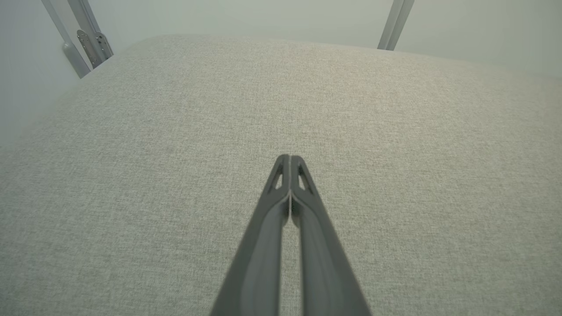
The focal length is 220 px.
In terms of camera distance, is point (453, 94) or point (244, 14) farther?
point (244, 14)

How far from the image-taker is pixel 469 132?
23.4cm

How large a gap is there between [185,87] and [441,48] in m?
0.811

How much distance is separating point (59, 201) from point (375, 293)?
25.3 centimetres

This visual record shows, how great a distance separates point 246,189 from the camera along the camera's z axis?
0.180m

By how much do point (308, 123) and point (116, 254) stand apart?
197 millimetres

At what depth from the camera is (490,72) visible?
1.217 ft

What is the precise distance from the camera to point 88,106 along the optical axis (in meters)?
0.243

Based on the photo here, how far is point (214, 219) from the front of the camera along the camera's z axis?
0.164 m

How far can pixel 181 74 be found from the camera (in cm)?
28.8

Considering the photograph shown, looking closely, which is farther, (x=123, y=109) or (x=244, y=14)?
(x=244, y=14)

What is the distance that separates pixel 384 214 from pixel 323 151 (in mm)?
76

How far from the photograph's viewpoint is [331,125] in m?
0.230

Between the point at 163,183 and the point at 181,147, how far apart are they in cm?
4.0

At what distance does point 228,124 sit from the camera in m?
0.225

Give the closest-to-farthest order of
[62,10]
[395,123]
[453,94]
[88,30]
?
[395,123], [453,94], [62,10], [88,30]

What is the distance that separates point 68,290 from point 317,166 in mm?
202

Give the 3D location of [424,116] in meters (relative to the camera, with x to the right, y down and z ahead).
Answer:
(0.168, -0.042, 0.248)

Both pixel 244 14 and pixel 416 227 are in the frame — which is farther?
pixel 244 14

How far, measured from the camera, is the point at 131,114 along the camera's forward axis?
0.760 ft

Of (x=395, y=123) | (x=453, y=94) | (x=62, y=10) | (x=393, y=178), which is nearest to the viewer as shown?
(x=393, y=178)

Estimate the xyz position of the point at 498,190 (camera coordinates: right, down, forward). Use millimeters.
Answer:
(200, 36, 188)

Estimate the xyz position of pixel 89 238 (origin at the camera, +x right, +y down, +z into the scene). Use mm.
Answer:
(-141, 64, 151)
